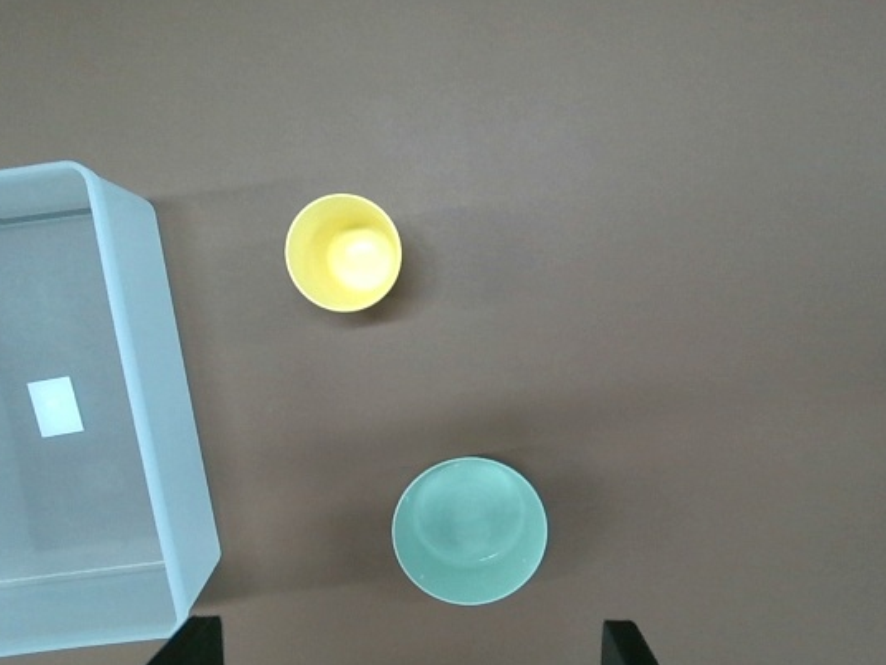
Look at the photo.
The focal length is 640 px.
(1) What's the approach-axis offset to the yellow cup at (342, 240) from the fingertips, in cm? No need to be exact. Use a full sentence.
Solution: The forward distance from the fingertips along the gripper's axis to the yellow cup at (342, 240) is 35 cm.
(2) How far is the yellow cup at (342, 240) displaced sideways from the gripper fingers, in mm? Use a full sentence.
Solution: The arm's lateral step to align the jaws with the yellow cup at (342, 240) is 79 mm to the left.
